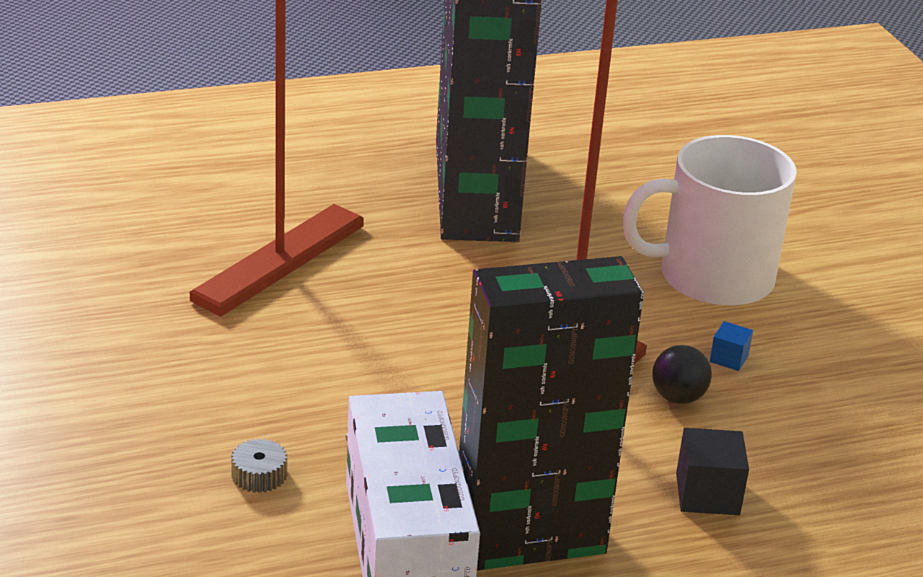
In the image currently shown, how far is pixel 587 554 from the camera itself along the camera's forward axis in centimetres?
105.2

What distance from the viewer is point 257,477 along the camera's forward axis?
1.079 m

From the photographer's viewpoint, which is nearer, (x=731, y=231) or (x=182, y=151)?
(x=731, y=231)

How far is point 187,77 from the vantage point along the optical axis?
3111mm

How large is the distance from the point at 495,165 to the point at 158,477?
36.7 centimetres

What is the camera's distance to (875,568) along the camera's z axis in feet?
3.479

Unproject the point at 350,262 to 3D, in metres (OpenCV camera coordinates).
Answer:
(-0.083, -0.019, 1.304)

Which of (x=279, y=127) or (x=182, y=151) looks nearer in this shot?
(x=279, y=127)

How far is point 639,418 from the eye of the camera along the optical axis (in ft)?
3.835

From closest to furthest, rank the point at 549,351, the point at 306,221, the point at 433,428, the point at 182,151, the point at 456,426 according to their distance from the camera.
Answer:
the point at 549,351 < the point at 433,428 < the point at 456,426 < the point at 306,221 < the point at 182,151

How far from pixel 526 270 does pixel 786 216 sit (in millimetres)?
373

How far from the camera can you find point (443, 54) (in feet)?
4.549

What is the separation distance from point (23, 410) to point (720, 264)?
49.9 centimetres

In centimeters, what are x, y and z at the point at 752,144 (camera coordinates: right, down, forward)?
(21.6, -10.7, 130.2)

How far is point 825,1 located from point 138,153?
240.0cm

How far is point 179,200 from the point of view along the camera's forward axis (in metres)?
1.363

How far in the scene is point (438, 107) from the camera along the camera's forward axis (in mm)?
1432
